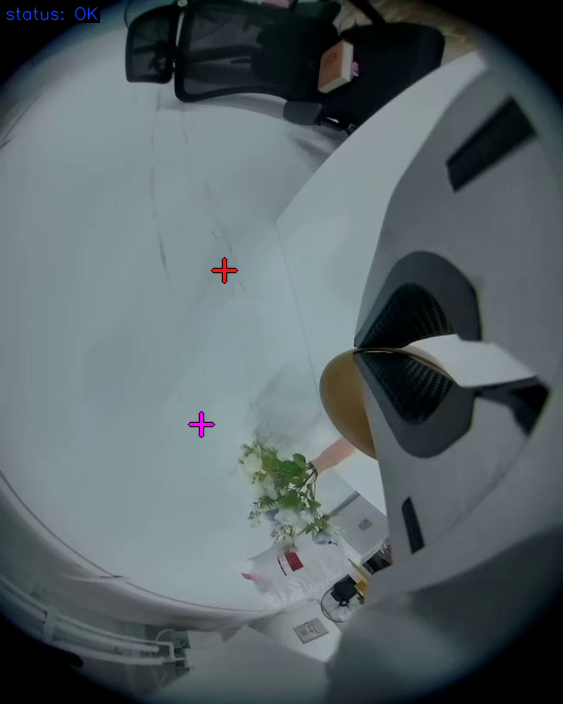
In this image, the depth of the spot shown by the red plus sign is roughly 36.9 cm.
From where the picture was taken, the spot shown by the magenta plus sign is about 38.2 cm away.
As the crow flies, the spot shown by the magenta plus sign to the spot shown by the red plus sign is 38.7 cm.
